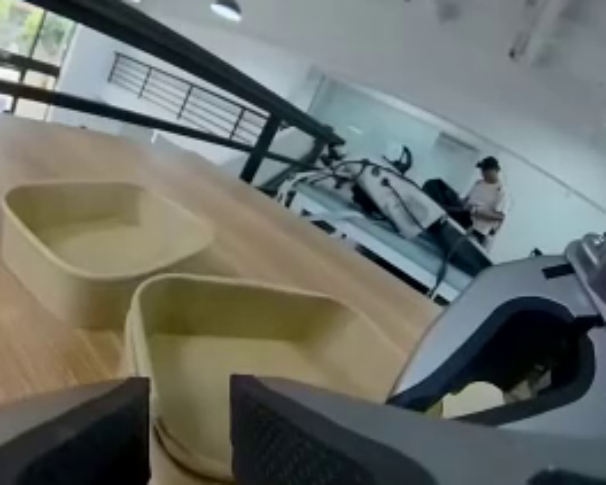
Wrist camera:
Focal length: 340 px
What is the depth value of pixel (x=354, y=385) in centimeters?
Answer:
19.4 centimetres from the camera.
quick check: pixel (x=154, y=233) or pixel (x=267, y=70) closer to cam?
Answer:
Pixel (x=154, y=233).
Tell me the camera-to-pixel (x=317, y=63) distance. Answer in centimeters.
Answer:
It's roughly 550.4 centimetres from the lens.
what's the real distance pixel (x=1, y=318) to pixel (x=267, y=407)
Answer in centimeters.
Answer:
Looks like 16.2 centimetres.
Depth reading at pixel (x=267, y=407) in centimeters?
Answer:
Pixel (x=267, y=407) sits about 9.2 centimetres away.
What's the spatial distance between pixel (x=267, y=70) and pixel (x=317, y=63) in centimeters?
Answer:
That's roughly 99.0 centimetres.
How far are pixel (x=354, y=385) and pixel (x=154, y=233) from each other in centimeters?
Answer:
Approximately 23.4 centimetres.
